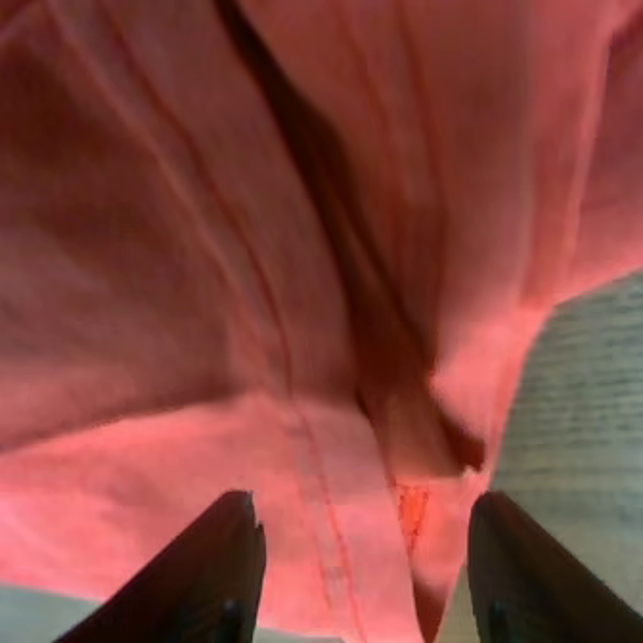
Horizontal and vertical move so the jaws point at the shirt at column 328, row 318? In cm, please.
=> 0.7 left, then 1.7 up
how far ahead along the gripper direction is the shirt at column 328, row 318
In cm, please.
=> 3.6
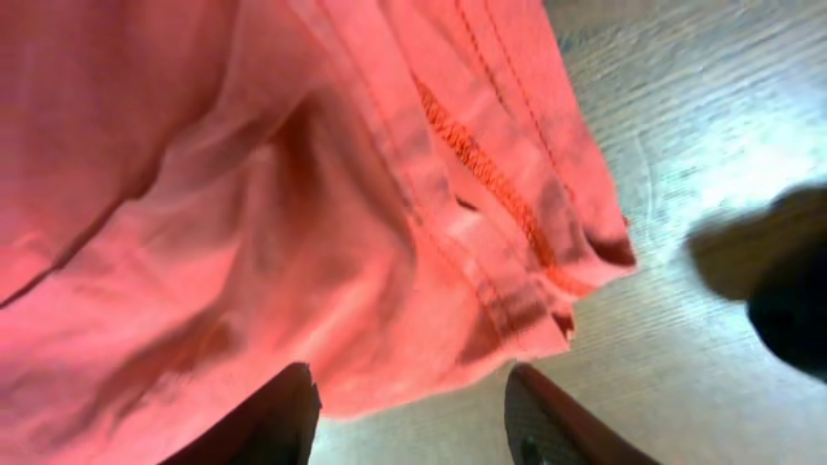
Horizontal and vertical move so the jaws point at the stitched hem at column 491, row 181? In cm, please.
=> 2.4 right, then 3.2 up
how far ahead along the gripper direction is the stitched hem at column 491, row 181
In cm, please.
=> 4.9
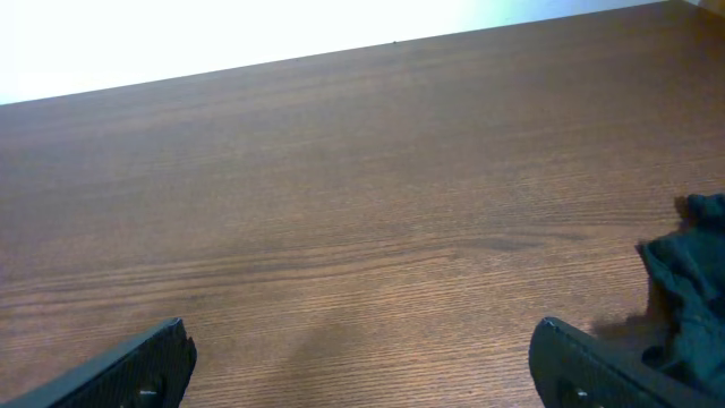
how far ahead along the gripper direction is the dark garment at column 691, row 282
In cm, please.
=> 11.7
